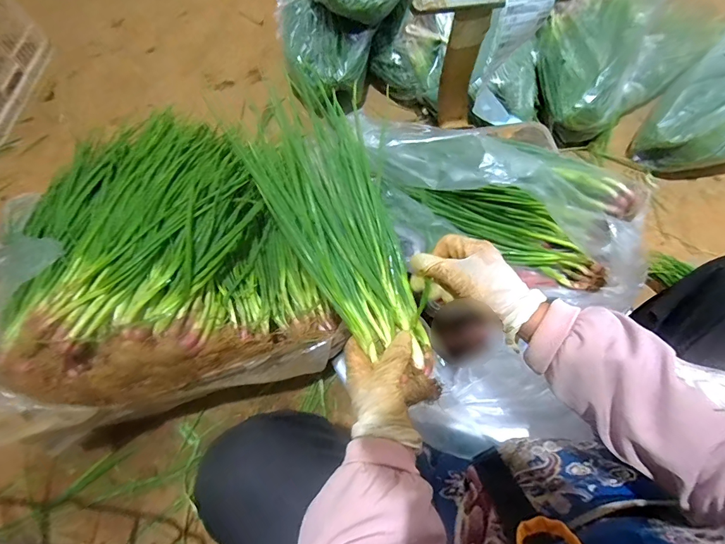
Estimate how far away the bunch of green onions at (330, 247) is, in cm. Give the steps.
Endpoints: (276, 102), (434, 398)
Actual span ≈ 38.6 cm
Span in pixels = √((434 − 276)² + (398 − 102)²) = 336 px
Focal length ≈ 390 px
Depth = focal length × actual span / span in pixels = 390 × 38.6 / 336 = 44.8 cm
